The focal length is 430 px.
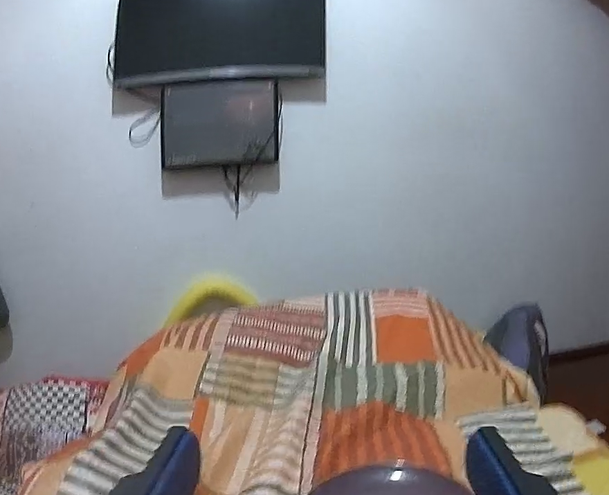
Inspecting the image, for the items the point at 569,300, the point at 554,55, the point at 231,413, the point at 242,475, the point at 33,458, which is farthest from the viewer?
the point at 569,300

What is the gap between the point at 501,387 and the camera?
655mm

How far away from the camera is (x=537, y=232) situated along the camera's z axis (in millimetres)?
1706

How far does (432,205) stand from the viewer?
1.602 metres

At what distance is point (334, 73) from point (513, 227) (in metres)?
0.974

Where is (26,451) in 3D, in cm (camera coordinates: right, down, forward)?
(-61.5, 40.1, 69.5)

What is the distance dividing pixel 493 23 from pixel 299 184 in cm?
109.9

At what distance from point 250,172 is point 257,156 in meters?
0.100

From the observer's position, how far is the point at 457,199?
1.614m

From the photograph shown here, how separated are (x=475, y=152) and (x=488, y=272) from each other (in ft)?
1.678

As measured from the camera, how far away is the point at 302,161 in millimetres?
1500

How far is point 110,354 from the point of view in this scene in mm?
1485

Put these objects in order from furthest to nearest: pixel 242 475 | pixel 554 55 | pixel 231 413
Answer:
pixel 554 55
pixel 231 413
pixel 242 475

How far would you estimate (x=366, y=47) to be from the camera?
4.806ft

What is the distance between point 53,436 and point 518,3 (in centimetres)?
225.7

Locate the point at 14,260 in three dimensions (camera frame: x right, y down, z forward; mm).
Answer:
(-1117, -1, 1363)

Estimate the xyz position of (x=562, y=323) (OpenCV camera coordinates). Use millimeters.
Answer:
(1286, 338, 1822)

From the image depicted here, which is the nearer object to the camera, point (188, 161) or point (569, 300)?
point (188, 161)

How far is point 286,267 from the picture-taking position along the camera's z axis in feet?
5.093

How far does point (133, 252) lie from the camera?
1.450 m

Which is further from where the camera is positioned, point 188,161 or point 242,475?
point 188,161

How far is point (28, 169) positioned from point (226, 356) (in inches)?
47.91

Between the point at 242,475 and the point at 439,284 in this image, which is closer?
the point at 242,475
